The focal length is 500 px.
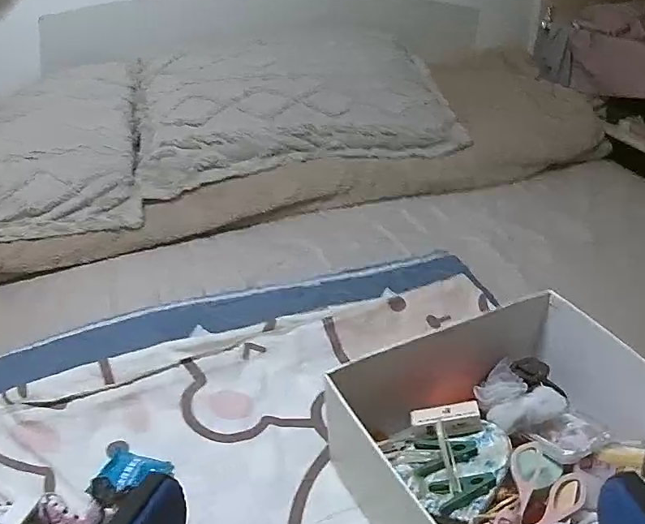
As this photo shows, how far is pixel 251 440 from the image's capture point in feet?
1.500

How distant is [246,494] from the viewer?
15.91 inches

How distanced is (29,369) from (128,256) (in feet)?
0.988

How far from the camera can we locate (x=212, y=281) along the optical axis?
2.375 ft

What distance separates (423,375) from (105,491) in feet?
0.983

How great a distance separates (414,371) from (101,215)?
0.602m

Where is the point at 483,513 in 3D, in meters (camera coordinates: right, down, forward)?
(0.116, 0.183, 0.320)

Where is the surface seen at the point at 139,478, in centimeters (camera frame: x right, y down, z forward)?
(-17.1, 18.6, 40.1)

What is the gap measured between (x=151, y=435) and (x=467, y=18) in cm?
130.9

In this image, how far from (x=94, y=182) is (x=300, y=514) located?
651mm

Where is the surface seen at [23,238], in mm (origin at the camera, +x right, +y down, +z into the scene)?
(-502, -57, 737)

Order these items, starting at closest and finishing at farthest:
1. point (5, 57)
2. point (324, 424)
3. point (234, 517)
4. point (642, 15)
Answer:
point (234, 517) < point (324, 424) < point (5, 57) < point (642, 15)

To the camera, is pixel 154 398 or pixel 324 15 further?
pixel 324 15

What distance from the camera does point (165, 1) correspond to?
988 millimetres

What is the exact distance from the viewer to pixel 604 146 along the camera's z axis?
3.856ft

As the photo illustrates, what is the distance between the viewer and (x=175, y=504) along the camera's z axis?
3.87 inches

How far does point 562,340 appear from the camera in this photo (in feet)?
1.549

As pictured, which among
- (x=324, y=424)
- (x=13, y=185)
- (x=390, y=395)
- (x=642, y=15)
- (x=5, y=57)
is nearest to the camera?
(x=390, y=395)

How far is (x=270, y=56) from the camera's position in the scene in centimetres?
98.7

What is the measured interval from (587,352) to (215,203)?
2.102ft

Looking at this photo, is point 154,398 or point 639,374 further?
point 154,398

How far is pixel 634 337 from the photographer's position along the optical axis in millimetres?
601

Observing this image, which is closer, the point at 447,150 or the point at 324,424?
the point at 324,424
